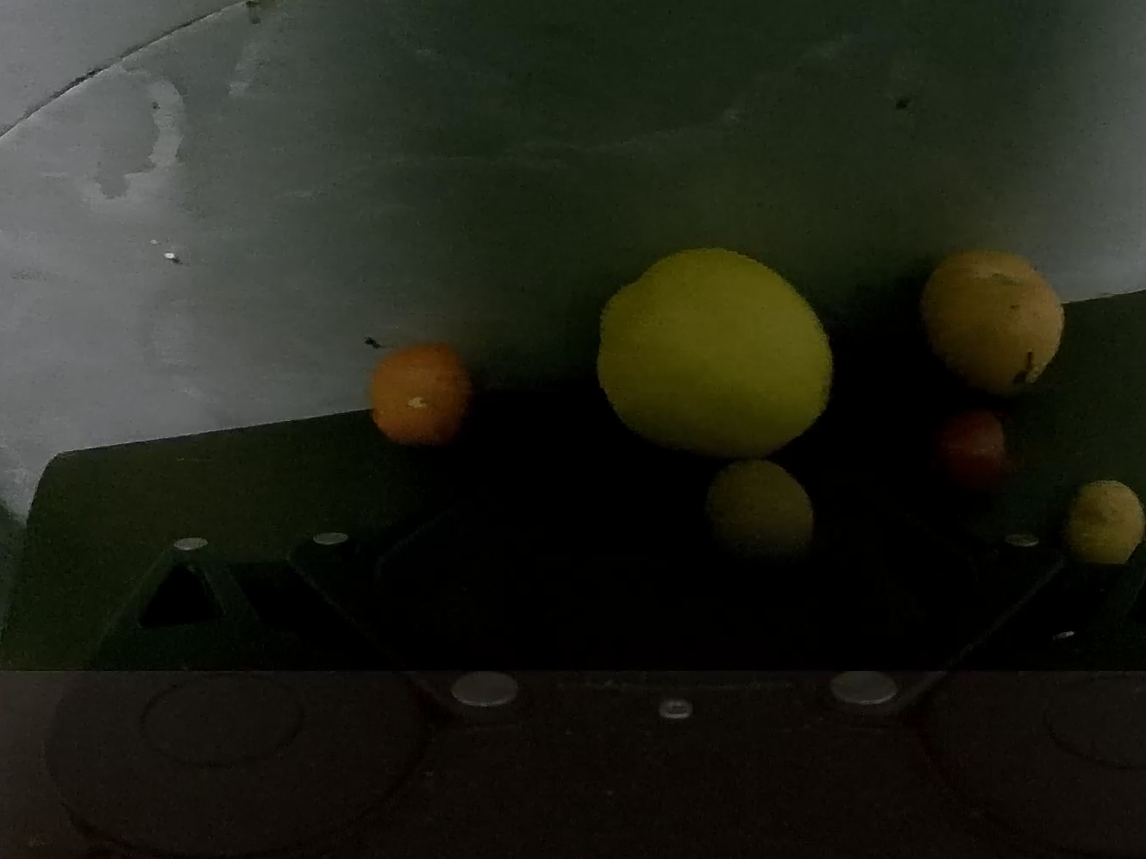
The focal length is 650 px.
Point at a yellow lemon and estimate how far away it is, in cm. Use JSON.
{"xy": [713, 358], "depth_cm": 15.8}
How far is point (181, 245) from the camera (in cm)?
15.2
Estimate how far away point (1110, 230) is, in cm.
20.6
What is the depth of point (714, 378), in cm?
15.8
